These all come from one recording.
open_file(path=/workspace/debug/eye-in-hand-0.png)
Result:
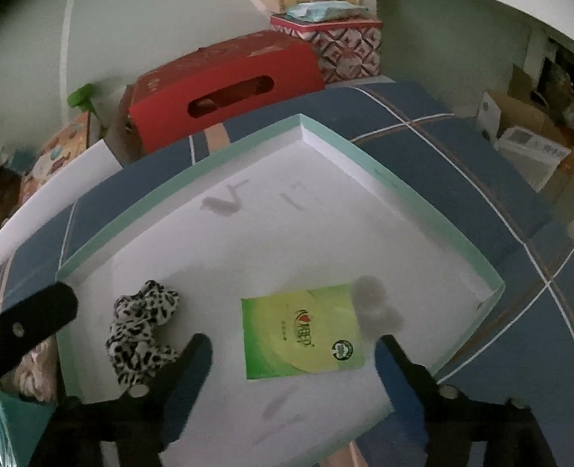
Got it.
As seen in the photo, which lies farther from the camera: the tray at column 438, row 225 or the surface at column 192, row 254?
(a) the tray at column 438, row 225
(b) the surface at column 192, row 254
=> (b) the surface at column 192, row 254
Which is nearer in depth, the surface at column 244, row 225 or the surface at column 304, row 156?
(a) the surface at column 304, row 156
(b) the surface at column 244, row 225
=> (b) the surface at column 244, row 225
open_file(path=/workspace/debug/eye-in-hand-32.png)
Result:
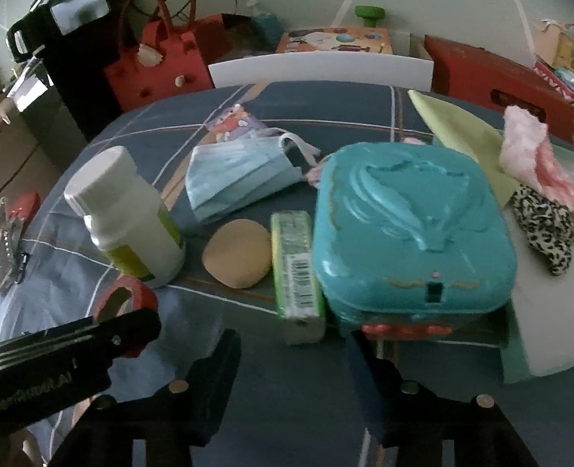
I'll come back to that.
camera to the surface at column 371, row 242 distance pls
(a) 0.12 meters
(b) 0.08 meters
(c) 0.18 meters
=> (b) 0.08 meters
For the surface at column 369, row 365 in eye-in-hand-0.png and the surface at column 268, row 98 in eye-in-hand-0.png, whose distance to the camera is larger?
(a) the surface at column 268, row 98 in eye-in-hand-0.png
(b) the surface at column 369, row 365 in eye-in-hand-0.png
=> (a) the surface at column 268, row 98 in eye-in-hand-0.png
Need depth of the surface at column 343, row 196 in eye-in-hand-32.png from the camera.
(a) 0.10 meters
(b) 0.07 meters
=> (a) 0.10 meters
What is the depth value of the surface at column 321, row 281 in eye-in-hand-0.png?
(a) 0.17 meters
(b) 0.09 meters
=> (a) 0.17 meters
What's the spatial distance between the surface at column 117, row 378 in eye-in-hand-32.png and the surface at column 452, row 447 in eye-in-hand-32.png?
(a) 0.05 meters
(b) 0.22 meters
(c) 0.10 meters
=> (b) 0.22 meters
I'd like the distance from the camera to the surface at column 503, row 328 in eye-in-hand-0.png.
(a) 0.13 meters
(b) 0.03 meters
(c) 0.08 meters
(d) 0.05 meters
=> (a) 0.13 meters
